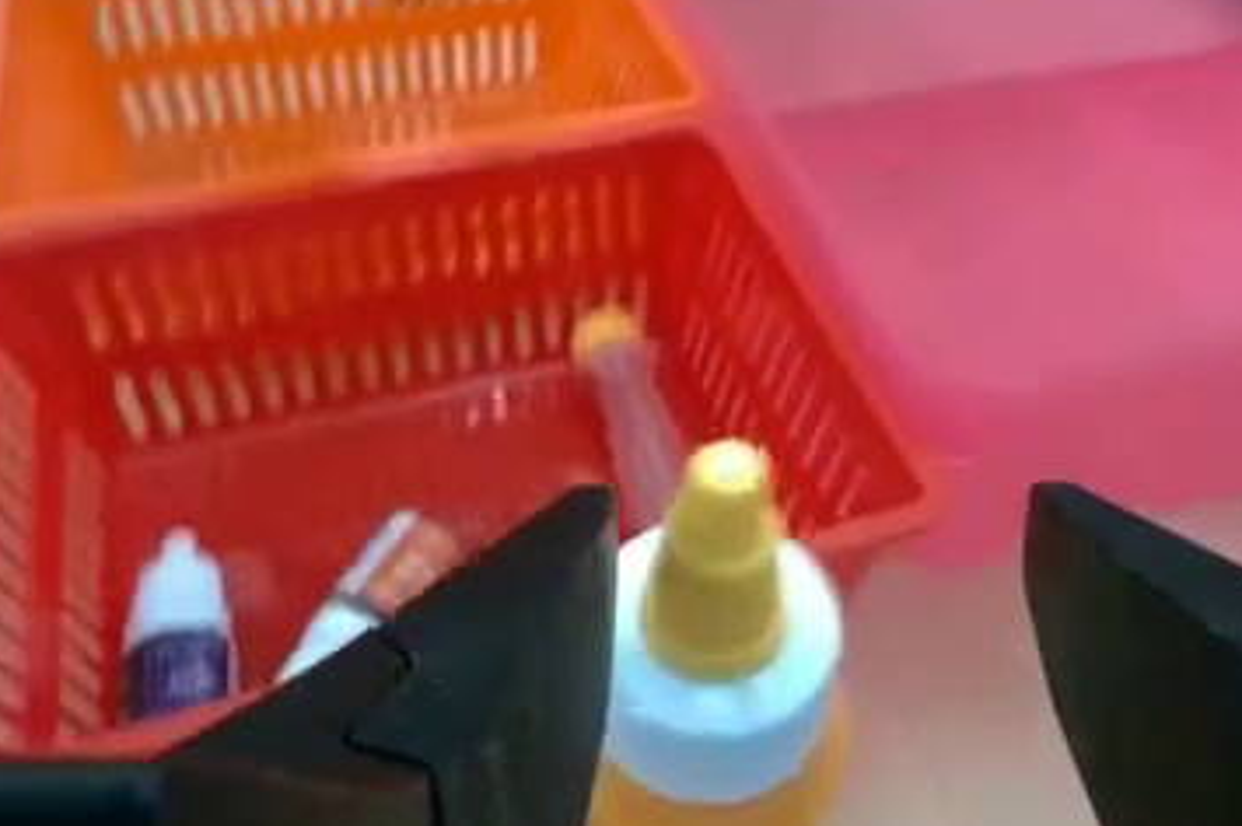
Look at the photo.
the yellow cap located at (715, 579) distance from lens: 4 in
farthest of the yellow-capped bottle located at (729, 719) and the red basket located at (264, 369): The red basket
